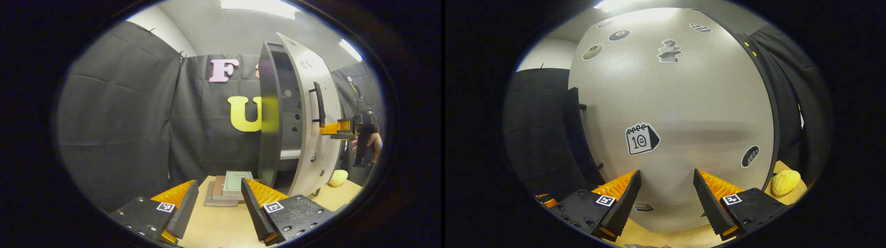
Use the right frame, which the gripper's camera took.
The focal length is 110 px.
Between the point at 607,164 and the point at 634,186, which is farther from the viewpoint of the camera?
the point at 607,164

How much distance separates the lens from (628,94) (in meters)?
0.140

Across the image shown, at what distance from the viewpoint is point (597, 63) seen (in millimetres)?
134

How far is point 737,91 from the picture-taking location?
0.478 feet

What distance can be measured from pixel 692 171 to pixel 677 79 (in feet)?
0.509

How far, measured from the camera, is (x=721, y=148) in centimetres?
15.0

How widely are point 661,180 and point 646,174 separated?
0.027m

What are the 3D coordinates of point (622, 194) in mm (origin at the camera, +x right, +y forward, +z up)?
(-40, 78, -72)

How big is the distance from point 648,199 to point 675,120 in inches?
6.44

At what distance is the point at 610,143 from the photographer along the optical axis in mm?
143

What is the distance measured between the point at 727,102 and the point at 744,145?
0.089 m

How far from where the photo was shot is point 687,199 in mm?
155

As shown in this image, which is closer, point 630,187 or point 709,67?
point 630,187

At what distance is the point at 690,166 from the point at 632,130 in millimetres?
102

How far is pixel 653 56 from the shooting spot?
0.138m

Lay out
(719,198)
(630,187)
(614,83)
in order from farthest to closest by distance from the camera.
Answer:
(614,83) → (630,187) → (719,198)

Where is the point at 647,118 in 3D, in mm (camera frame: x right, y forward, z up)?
(-25, 143, 12)

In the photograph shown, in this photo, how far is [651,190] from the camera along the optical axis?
151 mm

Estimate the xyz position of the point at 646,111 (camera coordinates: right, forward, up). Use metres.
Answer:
(-0.026, 0.143, 0.022)

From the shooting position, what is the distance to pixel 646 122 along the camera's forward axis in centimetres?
14.4

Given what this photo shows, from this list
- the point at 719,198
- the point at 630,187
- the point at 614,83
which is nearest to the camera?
the point at 719,198

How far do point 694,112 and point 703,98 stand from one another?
0.090ft
